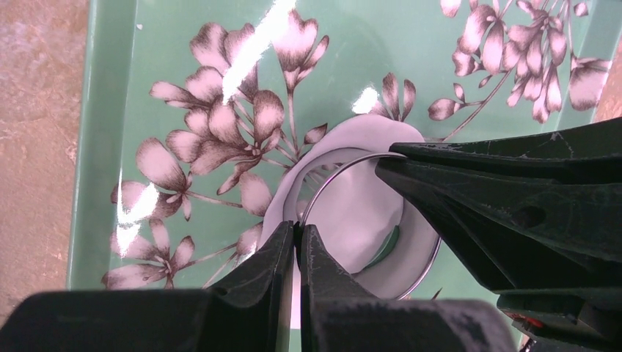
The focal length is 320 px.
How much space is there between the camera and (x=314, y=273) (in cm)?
8.7

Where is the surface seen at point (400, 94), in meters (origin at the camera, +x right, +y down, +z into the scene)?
(0.048, -0.048, 0.179)

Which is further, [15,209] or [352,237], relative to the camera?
[352,237]

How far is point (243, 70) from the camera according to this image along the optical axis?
0.471ft

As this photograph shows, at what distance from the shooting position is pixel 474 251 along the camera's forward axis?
145 millimetres

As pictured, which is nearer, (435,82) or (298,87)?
(298,87)

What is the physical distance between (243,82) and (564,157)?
0.417 feet

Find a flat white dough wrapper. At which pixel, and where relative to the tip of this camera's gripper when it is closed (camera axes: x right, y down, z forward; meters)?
(352, 213), offset (0.028, -0.005, 0.026)

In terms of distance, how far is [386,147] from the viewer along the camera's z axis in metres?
0.17

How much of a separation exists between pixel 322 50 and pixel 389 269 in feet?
0.41

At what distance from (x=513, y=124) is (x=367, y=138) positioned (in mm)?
126

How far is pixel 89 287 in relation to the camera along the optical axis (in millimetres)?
139

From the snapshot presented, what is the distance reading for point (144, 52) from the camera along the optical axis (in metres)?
0.13

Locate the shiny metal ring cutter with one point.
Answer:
(326, 181)

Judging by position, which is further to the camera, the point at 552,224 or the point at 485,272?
the point at 485,272

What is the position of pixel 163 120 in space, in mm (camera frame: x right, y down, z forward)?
(-66, -25, 136)

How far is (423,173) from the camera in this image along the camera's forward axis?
0.14m

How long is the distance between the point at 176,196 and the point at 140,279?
0.143ft

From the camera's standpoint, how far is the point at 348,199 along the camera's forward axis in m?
0.17
